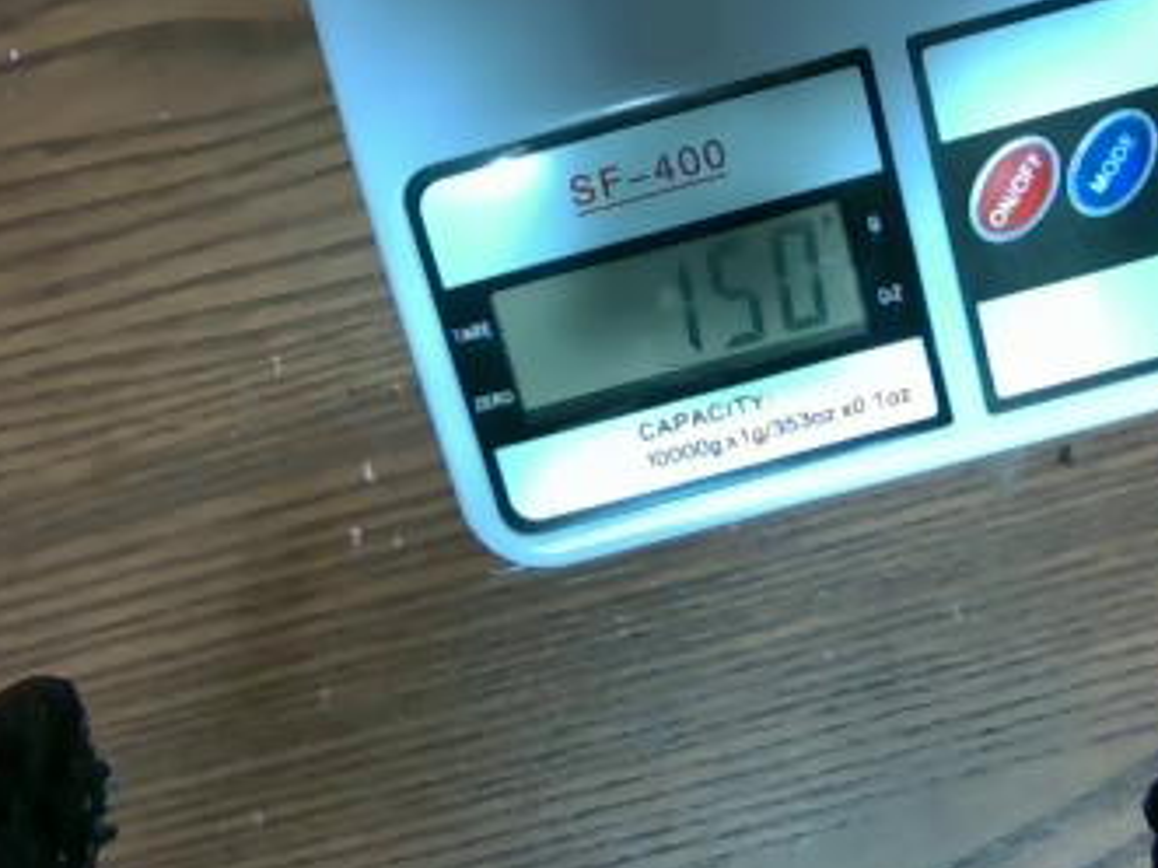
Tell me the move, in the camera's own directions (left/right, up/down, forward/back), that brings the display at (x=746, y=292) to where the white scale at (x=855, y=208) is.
Right 15 millimeters, up 12 millimeters and back 2 millimeters.
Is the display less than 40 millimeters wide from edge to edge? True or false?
True.
